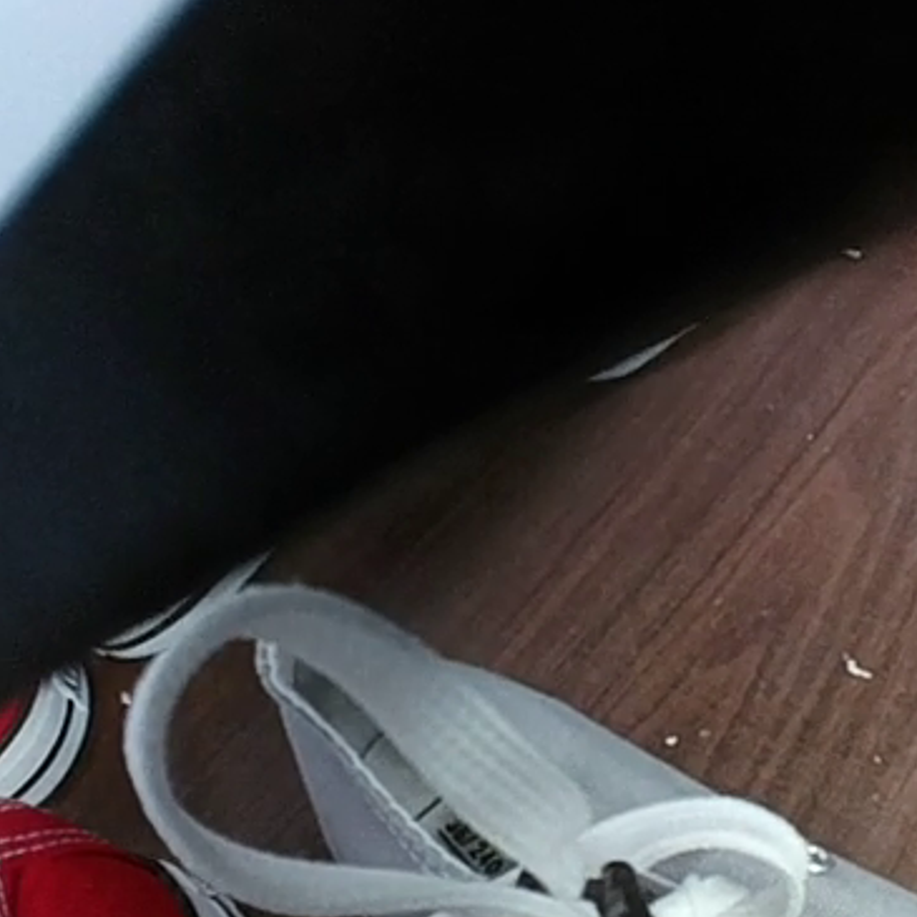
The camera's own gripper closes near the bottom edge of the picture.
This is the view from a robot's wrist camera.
Query: Fingertips: closer than 20 centimetres to the red sneaker near column 46, row 908? (Y/N)
Result: Y.
